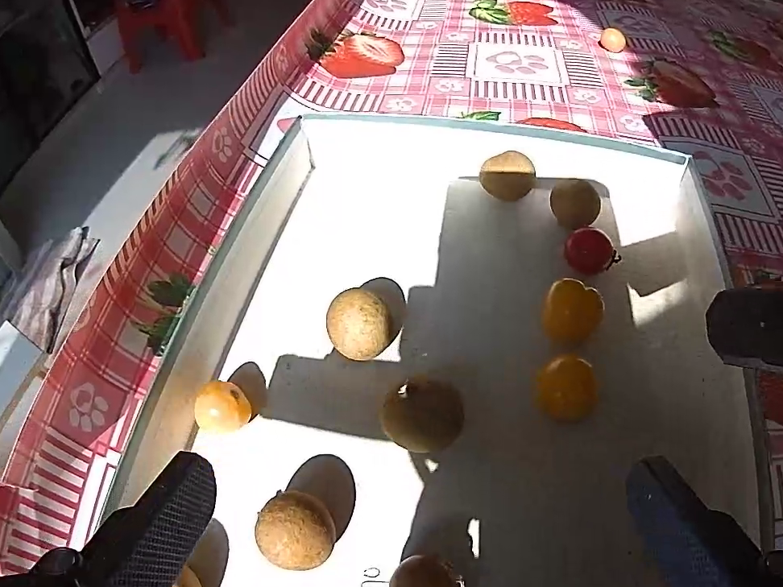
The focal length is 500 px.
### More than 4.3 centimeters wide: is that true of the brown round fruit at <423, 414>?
no

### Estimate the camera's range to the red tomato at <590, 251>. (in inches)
around 7.9 inches

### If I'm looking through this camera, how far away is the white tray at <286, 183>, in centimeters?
around 23.8 centimeters

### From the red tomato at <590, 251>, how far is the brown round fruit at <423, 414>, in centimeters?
around 10.3 centimeters

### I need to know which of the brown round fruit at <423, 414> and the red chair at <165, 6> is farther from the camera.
the red chair

